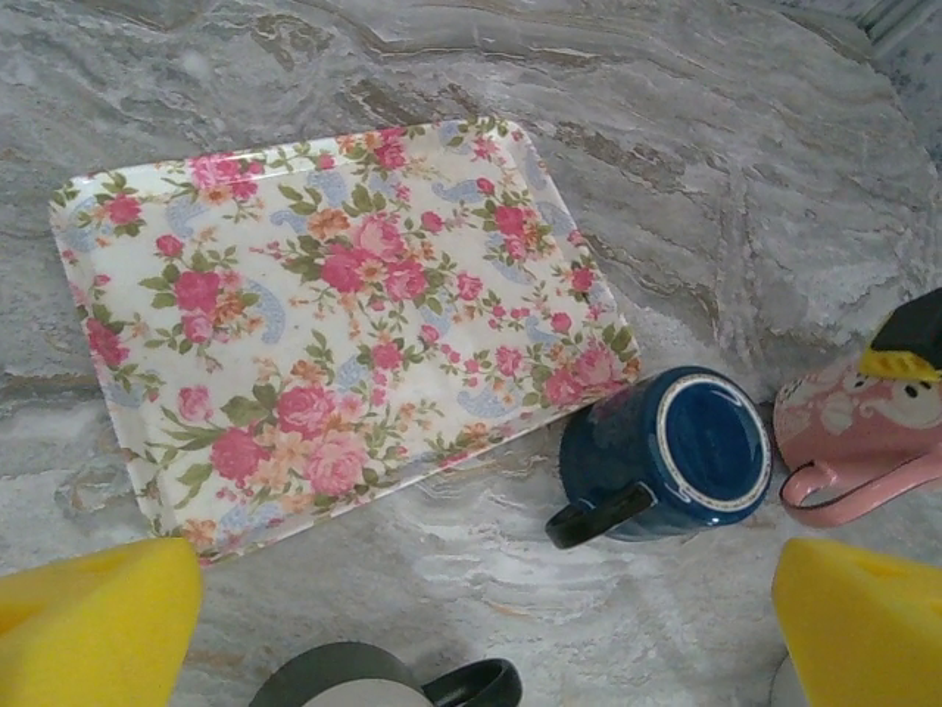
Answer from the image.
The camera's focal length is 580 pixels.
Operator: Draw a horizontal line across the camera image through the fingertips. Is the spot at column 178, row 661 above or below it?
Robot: below
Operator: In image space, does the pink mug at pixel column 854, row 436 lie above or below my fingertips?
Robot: above
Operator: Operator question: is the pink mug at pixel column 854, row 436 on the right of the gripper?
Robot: yes
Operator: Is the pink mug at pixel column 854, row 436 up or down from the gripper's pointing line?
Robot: down
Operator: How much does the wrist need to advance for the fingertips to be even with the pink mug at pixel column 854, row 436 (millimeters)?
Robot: 213 millimeters
